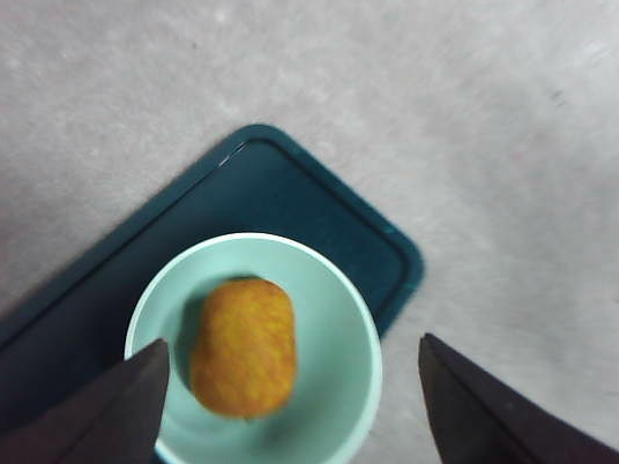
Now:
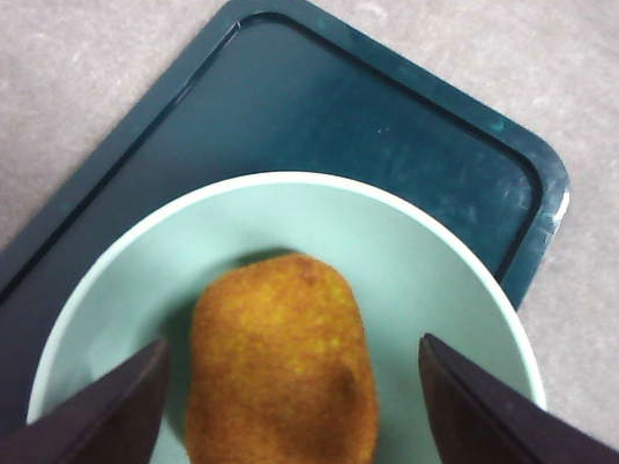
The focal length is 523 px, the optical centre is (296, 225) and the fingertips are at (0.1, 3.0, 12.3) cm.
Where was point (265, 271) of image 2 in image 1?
[248, 285]
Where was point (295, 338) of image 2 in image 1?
[259, 319]
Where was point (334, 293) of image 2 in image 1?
[283, 302]
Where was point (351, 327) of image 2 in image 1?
[289, 319]
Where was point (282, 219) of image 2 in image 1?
[257, 259]
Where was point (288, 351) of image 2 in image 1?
[255, 325]
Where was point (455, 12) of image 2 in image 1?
[376, 156]
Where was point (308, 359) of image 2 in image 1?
[265, 330]
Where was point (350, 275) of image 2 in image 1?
[291, 293]
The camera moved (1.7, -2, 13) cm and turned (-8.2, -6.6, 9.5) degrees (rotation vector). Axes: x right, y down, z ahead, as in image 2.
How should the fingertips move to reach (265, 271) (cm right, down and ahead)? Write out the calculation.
Match in image 1: (248, 285)
Lens distortion: small
Corrected for the turn = (248, 285) rotated by (8.2, 6.6, -9.5) degrees = (313, 212)
Parallax in y = 212 - 271 = -59 px
Pixels from centre = 212 - 225 = -13 px
Depth = (focal length * move down - pixels from centre * move ahead) / parallax = (523 * (-2) - (-13) * 13) / (-59) = (-1046 - (-169)) / (-59) = -877 / (-59) = 14.9 cm
Right of the camera = (x - centre x) * depth / focal length = (265 - 296) * 14.9 / 523 = -0.9 cm
Down from the camera = (y - centre y) * depth / focal length = (271 - 225) * 14.9 / 523 = 1.3 cm
Offset = (right, down, depth) - fingertips = (-0.9, 1.3, 14.9) - (0.1, 3.0, 12.3) = (-1.0, -1.7, 2.6) cm
Between the fingers? no
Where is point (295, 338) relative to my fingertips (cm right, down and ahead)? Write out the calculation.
Match in image 1: (259, 319)
Lens distortion: small
Corrected for the turn = (259, 319) rotated by (8.2, 6.6, -9.5) degrees = (329, 243)
Parallax in y = 243 - 338 = -95 px
Pixels from centre = 243 - 225 = 18 px
Depth = (focal length * move down - pixels from centre * move ahead) / parallax = (523 * (-2) - 18 * 13) / (-95) = (-1046 - 234) / (-95) = -1280 / (-95) = 13.5 cm
Right of the camera = (x - centre x) * depth / focal length = (295 - 296) * 13.5 / 523 = 0.0 cm
Down from the camera = (y - centre y) * depth / focal length = (338 - 225) * 13.5 / 523 = 2.9 cm
Offset = (right, down, depth) - fingertips = (0.0, 2.9, 13.5) - (0.1, 3.0, 12.3) = (-0.1, -0.1, 1.2) cm
Between the fingers? maybe
